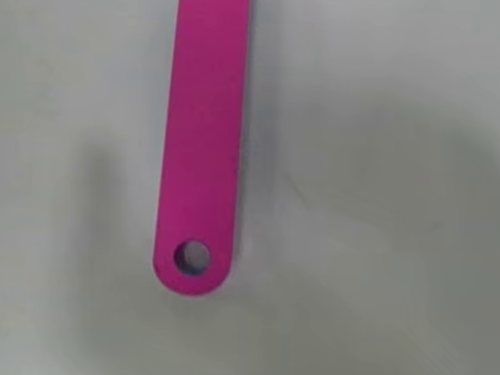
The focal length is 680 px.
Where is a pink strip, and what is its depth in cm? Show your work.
Pixel: (205, 110)
Edges: (172, 70), (244, 77)
Span in pixels = √((244 − 172)² + (77 − 70)²) = 72 px
True span ≈ 1.9 cm
Depth = focal length × true span ÷ span in pixels = 680 × 1.9 ÷ 72 = 17.9 cm
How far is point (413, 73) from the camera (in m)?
0.198
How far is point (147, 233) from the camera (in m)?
0.185
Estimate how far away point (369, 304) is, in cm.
18.0
